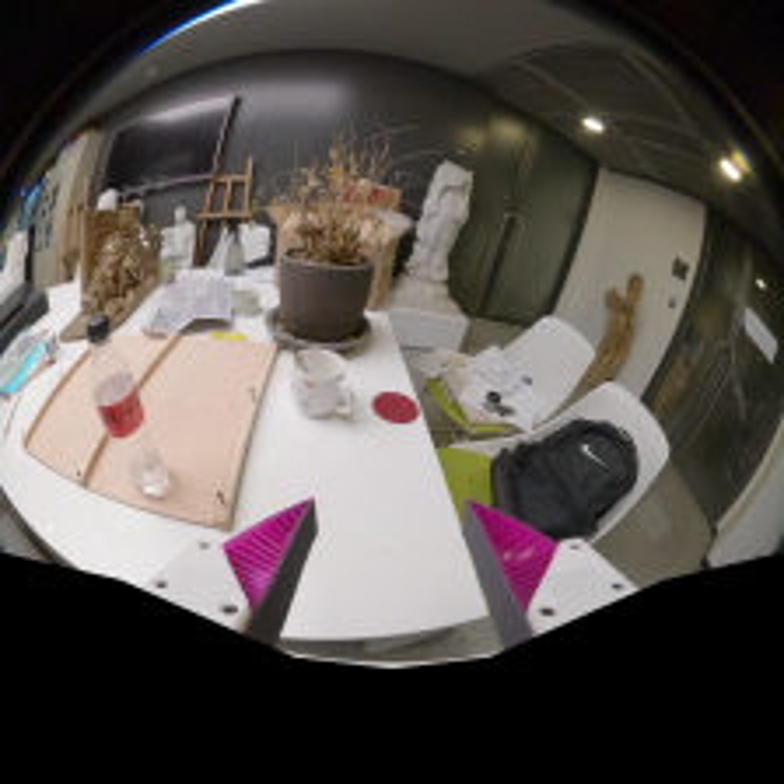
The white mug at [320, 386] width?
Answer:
8.4 cm
